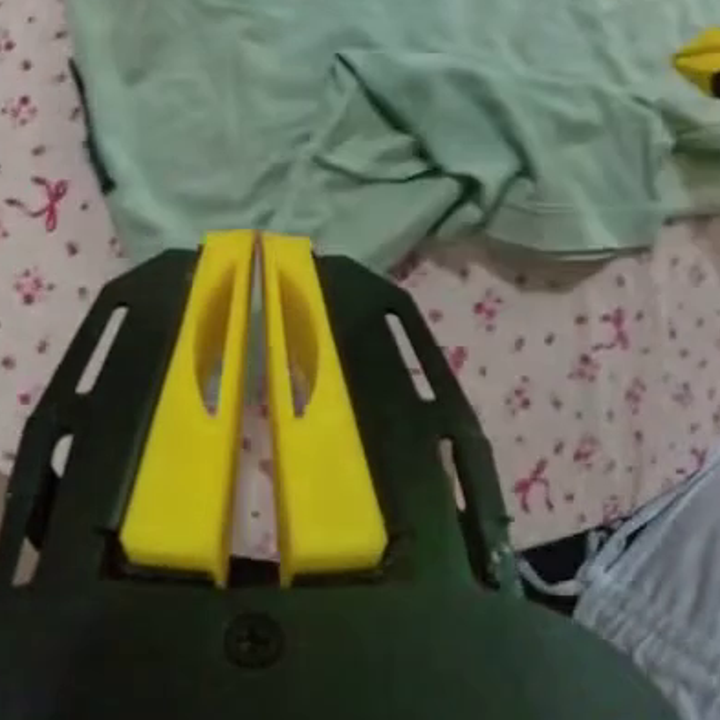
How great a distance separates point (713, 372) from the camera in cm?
33.7

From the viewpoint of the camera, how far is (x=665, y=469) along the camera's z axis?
32.9 centimetres

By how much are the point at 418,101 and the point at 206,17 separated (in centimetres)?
12.8

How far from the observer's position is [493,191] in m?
0.27

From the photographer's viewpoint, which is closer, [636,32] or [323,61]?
[323,61]

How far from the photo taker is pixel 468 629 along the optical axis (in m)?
0.06

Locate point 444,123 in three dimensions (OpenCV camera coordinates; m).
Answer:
(0.050, -0.127, 0.264)

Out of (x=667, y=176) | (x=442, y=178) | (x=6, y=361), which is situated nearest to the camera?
(x=6, y=361)

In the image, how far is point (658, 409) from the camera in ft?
1.06

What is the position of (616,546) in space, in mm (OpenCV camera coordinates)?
(177, 133, 332)

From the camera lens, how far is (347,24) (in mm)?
248

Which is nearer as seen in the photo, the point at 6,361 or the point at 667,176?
the point at 6,361

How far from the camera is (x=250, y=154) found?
0.24 metres

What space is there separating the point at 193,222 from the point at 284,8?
134 millimetres

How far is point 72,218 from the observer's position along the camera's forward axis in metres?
0.22

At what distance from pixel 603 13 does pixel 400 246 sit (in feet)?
0.79

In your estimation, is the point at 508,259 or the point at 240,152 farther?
the point at 508,259

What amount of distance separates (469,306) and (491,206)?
2.22 inches

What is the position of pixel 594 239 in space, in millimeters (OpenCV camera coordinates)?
(145, -67, 296)

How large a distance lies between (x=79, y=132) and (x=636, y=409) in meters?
0.37

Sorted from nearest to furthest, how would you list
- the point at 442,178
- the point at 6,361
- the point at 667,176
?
the point at 6,361, the point at 442,178, the point at 667,176

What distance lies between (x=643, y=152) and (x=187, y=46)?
0.30m

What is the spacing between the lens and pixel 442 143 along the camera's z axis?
0.867 feet
